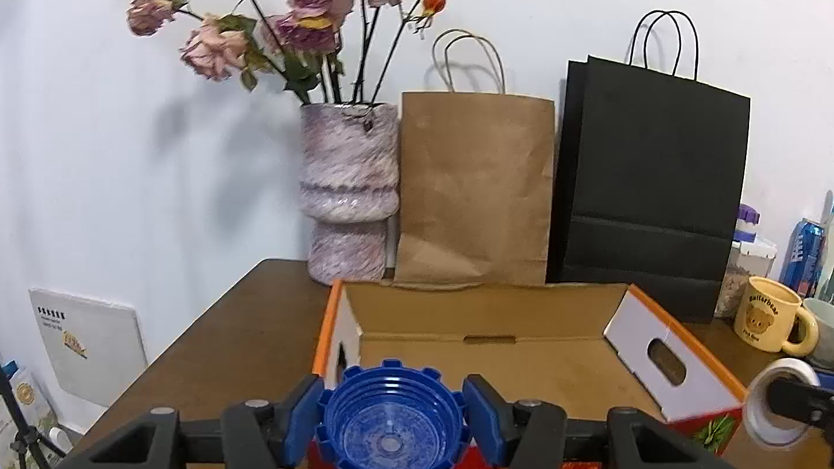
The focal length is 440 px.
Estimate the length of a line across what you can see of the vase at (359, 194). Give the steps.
Actual size ≈ 12.9 cm
Edge pixels: (300, 194), (397, 194)
Apparent size = 397 − 300 = 97 px
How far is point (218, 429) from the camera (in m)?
0.097
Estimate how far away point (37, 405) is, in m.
0.973
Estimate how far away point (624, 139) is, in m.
0.468
